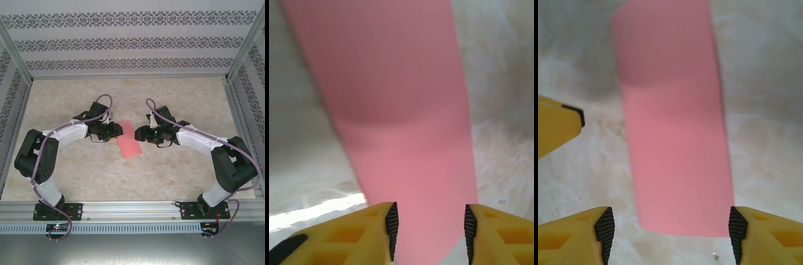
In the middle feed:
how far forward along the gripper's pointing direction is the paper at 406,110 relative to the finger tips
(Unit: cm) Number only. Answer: 6.3
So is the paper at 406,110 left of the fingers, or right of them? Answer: left
